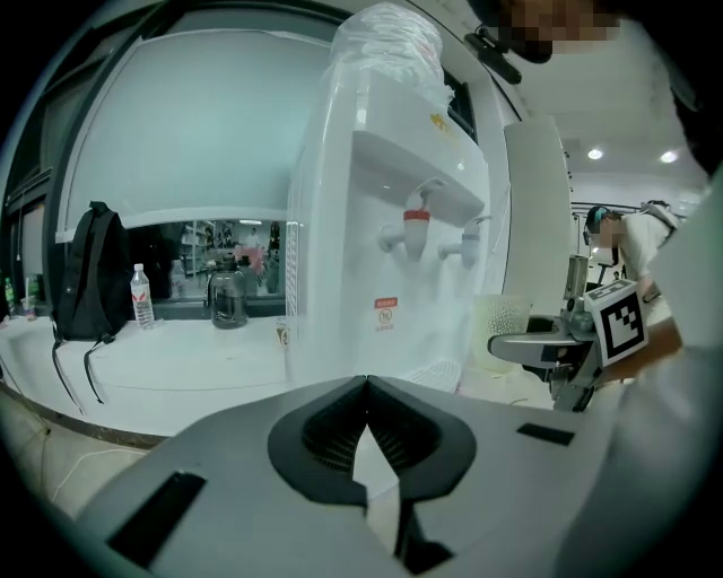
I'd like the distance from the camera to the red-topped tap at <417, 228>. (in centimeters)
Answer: Around 14.8 cm
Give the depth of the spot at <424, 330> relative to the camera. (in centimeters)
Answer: Around 25.0 cm
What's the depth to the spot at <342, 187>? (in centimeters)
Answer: Around 12.7 cm
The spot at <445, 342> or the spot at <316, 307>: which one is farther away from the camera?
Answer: The spot at <445, 342>
